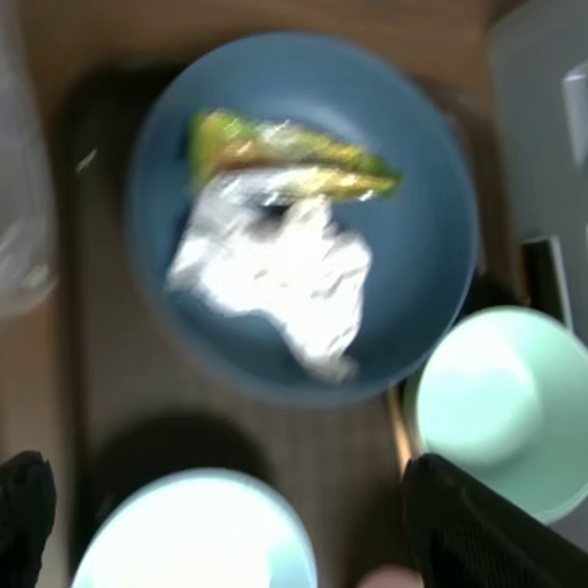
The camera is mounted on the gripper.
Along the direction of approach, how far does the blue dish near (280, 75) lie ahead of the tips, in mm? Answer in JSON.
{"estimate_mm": 261}
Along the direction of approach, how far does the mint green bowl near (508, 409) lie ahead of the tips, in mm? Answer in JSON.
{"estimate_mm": 207}
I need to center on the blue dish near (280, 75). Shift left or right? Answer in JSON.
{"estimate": "right"}
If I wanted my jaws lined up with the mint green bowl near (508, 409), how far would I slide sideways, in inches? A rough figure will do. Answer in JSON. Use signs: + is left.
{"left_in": -7}
